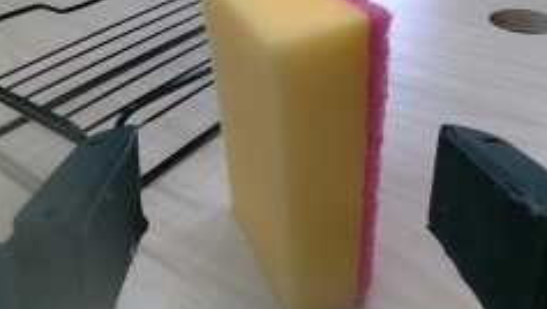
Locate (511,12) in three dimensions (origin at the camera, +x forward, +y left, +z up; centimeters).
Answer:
(39.6, -18.5, 11.1)

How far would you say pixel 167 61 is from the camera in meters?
0.343

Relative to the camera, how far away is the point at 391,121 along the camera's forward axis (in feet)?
0.910

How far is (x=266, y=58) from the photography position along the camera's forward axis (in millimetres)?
118

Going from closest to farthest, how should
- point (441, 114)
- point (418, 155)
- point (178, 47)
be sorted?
1. point (418, 155)
2. point (441, 114)
3. point (178, 47)

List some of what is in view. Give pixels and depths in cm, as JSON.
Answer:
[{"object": "sponge", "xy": [287, 130], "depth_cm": 12.6}, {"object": "rack", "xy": [91, 79], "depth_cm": 32.5}]

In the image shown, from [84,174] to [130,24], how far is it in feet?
1.164

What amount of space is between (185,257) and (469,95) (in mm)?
190

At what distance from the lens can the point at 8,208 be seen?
231 millimetres

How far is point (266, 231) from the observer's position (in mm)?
171

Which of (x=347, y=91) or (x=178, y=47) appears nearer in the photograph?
(x=347, y=91)

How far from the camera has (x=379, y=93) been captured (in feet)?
0.423

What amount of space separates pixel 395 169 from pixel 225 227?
87 millimetres

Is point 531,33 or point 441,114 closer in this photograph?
point 441,114

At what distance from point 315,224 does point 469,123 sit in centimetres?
15.8

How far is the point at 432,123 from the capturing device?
27.3cm

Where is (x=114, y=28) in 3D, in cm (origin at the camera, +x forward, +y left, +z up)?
(39.7, 13.0, 10.3)

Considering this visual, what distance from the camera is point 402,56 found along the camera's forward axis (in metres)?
0.339
